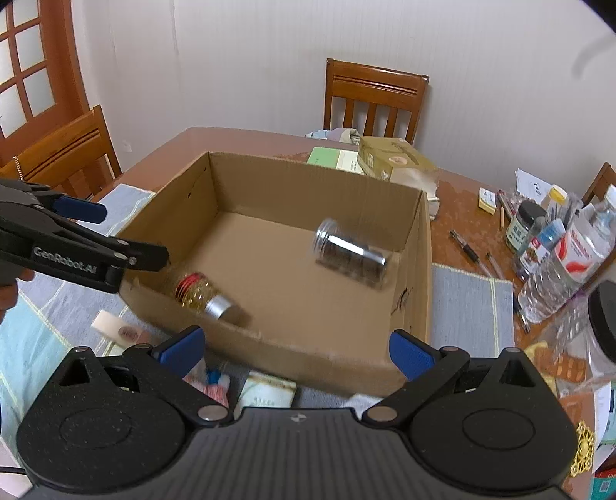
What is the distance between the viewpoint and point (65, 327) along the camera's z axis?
0.285 meters

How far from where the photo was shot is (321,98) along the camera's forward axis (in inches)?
41.13

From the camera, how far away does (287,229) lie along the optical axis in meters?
0.404

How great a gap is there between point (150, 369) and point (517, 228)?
0.514 metres

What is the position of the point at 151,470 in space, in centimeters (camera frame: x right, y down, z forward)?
(-2.6, 3.6, 3.5)

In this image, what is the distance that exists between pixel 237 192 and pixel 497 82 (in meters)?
1.059

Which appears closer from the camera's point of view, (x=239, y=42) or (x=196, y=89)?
(x=239, y=42)

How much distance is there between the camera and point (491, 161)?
37.10 inches

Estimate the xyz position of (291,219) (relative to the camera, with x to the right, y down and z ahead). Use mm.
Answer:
(-10, -63, 398)

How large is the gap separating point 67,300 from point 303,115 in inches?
44.42

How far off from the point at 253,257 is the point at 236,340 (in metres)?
0.181

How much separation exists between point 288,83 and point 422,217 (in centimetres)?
105.3

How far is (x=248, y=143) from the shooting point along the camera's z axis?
612mm

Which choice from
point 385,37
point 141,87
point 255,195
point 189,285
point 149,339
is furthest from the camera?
point 141,87

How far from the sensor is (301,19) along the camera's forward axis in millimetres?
807

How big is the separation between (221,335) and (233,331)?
0.022m

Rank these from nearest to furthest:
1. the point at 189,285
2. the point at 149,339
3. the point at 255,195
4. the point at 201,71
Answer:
the point at 149,339 < the point at 189,285 < the point at 255,195 < the point at 201,71

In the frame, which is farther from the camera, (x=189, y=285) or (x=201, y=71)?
(x=201, y=71)

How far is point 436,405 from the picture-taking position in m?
0.056

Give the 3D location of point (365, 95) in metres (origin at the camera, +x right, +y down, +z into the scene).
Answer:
(0.252, -0.635, 0.921)

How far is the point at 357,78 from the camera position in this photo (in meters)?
0.886

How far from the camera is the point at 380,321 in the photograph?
12.27 inches

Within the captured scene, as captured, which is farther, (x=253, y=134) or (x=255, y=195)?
(x=253, y=134)
